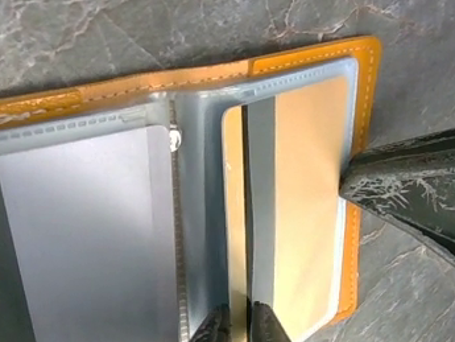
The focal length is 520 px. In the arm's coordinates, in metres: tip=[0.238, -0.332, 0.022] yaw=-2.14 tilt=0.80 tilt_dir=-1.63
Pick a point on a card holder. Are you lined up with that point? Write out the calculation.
Card holder: pixel (87, 192)
Where the gripper would land if lowered vertically: (234, 314)
Gap right in the picture ~ -0.037 m
Gap up in the picture ~ 0.047 m
Picture right, in the arm's axes = (cos(yaw), sin(yaw)) = (cos(-2.14), sin(-2.14)) = (-0.539, -0.842)
Picture up, in the arm's axes = (-sin(yaw), cos(yaw)) = (0.842, -0.539)
Move = gap right * picture right + gap up * picture up = -0.037 * (-0.539, -0.842) + 0.047 * (0.842, -0.539) = (0.060, 0.006) m
Target = tip + move = (0.238, -0.332) + (0.060, 0.006) = (0.298, -0.326) m
Distance to move = sqrt(0.060**2 + 0.006**2) = 0.060 m
Lined up (within 0.02 m)? 0.060 >= 0.02, so no
